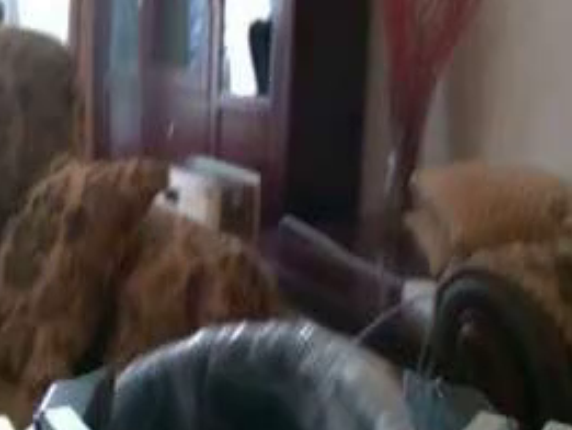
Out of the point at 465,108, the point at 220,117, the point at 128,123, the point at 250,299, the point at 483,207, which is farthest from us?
the point at 128,123

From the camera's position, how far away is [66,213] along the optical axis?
1.421 m

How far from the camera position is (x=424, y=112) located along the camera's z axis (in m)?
2.476

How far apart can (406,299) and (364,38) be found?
3.989 feet

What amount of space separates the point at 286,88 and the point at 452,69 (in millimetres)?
589

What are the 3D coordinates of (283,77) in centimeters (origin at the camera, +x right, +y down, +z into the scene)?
(-1.4, -38.1, 262.9)

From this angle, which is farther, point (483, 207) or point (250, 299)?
point (483, 207)

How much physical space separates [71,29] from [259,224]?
5.587 ft

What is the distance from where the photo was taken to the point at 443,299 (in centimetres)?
154.7

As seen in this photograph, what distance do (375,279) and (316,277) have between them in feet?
0.529

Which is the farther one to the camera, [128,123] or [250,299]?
[128,123]

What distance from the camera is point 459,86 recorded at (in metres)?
2.551

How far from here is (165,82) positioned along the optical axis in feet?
10.638

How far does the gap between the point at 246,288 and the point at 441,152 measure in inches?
55.61

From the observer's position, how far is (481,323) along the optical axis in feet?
4.832

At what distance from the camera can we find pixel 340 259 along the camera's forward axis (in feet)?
6.968

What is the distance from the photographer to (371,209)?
9.401ft

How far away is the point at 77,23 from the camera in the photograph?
376.6cm

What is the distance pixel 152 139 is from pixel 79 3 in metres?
0.934

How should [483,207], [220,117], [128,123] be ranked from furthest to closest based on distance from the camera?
1. [128,123]
2. [220,117]
3. [483,207]

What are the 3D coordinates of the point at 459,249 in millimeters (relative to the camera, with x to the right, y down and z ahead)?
(434, 62, 1872)

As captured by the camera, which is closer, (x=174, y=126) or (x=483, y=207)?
(x=483, y=207)

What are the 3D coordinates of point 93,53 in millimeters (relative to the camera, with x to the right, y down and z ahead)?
(-1050, -656, 3758)
